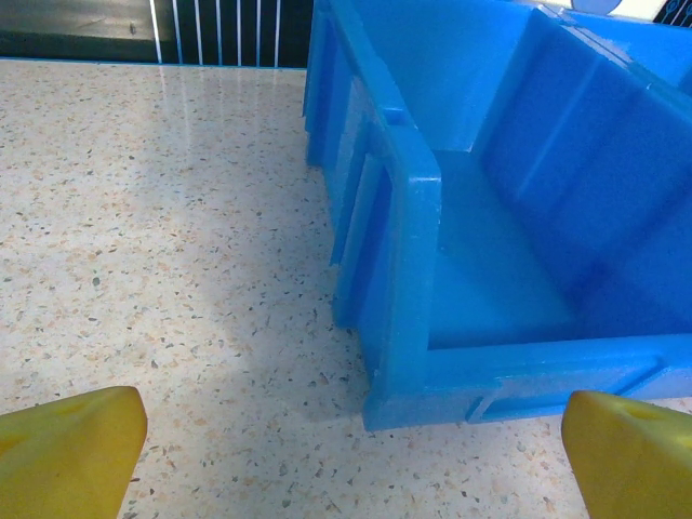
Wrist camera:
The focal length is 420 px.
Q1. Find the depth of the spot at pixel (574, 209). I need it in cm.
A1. It's roughly 24.1 centimetres from the lens.

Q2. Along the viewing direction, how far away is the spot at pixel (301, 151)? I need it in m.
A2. About 0.311 metres from the camera.

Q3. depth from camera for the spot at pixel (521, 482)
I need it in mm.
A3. The depth is 172 millimetres.

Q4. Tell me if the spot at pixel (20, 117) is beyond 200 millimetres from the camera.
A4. yes

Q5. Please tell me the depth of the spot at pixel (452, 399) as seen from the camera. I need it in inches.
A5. I'd say 5.6 inches.

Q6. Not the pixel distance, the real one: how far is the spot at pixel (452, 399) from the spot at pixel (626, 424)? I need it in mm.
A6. Around 73 millimetres.

